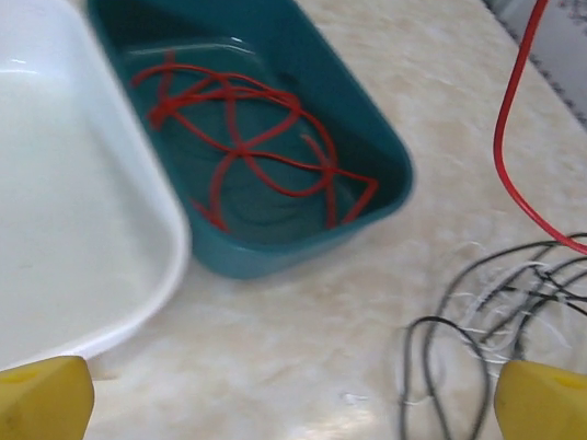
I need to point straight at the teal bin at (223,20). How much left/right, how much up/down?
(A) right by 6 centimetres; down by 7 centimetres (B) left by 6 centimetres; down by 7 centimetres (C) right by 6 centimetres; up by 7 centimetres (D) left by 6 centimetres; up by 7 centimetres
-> D
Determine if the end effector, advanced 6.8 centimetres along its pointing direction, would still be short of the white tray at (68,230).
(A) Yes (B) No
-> A
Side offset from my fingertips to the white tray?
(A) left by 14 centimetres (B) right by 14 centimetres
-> A
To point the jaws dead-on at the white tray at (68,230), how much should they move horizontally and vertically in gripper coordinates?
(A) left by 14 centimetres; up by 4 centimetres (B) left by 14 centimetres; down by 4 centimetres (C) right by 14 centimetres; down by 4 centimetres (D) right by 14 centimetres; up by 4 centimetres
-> B
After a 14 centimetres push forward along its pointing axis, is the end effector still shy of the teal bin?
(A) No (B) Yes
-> B
